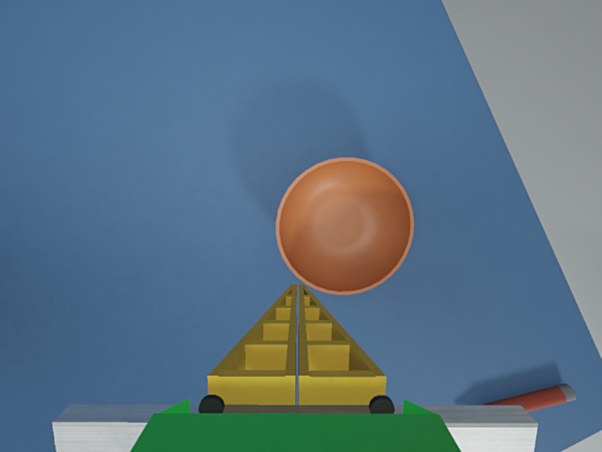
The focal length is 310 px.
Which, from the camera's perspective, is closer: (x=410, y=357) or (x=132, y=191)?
(x=132, y=191)

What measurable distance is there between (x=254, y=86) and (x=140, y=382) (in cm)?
34.1

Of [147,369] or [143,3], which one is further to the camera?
[147,369]

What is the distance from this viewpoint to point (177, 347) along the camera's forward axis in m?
0.342

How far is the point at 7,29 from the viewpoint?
288 mm

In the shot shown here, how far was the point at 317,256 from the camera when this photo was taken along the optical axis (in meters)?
0.325

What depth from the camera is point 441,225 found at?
0.335 meters

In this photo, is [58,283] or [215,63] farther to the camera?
[58,283]

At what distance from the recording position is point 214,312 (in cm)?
33.8

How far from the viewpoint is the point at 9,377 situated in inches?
13.31

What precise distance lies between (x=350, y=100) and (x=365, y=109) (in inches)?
0.70

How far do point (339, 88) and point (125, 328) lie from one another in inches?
13.28

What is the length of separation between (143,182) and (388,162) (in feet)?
0.822

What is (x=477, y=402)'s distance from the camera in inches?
14.54

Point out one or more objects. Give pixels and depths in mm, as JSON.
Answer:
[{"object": "marker", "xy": [540, 397], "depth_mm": 356}, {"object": "bowl", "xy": [344, 226], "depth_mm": 326}]

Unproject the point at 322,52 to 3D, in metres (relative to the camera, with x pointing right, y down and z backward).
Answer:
(0.021, -0.169, -0.303)

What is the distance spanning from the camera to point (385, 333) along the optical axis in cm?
35.1

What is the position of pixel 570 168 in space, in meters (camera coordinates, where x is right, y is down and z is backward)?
(0.920, -0.198, -1.061)
